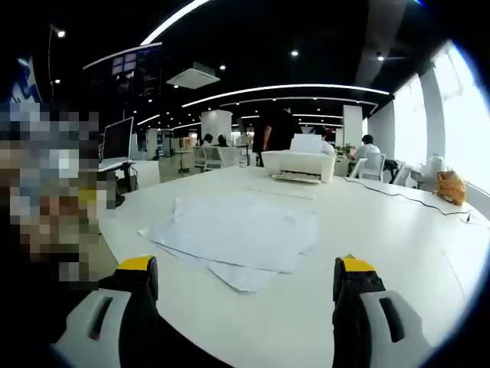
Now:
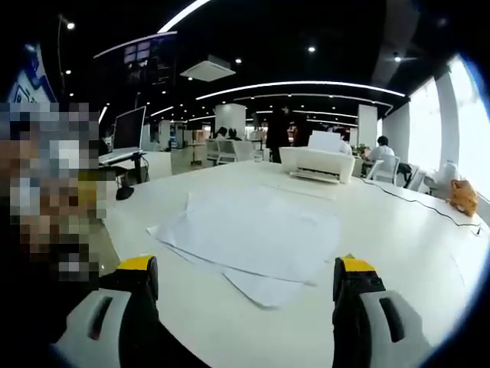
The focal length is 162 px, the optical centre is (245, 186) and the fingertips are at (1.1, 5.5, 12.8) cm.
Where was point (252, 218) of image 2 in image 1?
[235, 218]
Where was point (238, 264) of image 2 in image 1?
[220, 258]
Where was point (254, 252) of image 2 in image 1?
[235, 247]
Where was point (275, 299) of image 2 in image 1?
[253, 286]
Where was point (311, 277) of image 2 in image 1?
[288, 266]
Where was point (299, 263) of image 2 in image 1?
[277, 255]
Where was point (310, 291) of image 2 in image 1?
[286, 278]
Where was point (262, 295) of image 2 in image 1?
[240, 283]
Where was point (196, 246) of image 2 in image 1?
[184, 245]
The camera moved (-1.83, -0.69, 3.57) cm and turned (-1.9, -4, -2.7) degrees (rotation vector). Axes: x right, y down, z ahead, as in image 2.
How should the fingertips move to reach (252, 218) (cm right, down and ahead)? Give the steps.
In image 1: (235, 218)
Lens distortion: small
With the camera's turn undone = (235, 218) rotated by (1.9, 4, 2.7) degrees = (245, 212)
Shift in x = 245 - 252 = -7 px, too small to triangulate
Depth by eye ~ 38.5 cm
Right of the camera = (x - centre x) * depth / focal length = (252 - 245) * 38.5 / 162 = 1.7 cm
Down from the camera = (y - centre y) * depth / focal length = (218 - 186) * 38.5 / 162 = 7.6 cm
Offset = (right, down, depth) - fingertips = (1.7, 7.6, 38.5) - (1.1, 5.5, 12.8) = (0.6, 2.1, 25.7) cm
Is that point where the fingertips would close? no
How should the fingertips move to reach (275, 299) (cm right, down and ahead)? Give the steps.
In image 1: (253, 286)
Lens distortion: too large to triangulate
Depth by eye ~ 16.7 cm
Right of the camera ~ 3.8 cm
Down from the camera ~ 14.5 cm
Offset = (right, down, depth) - fingertips = (3.8, 14.5, 16.7) - (1.1, 5.5, 12.8) = (2.7, 9.0, 3.9) cm
Is that point where the fingertips would close? no
